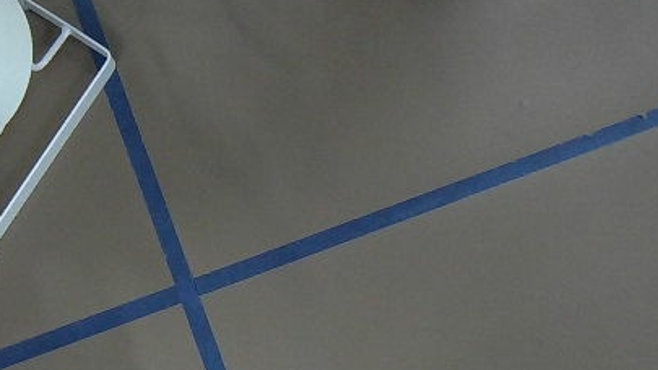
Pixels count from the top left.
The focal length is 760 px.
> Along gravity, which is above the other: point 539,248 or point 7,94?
Point 7,94.
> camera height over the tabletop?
Around 0.399 m.
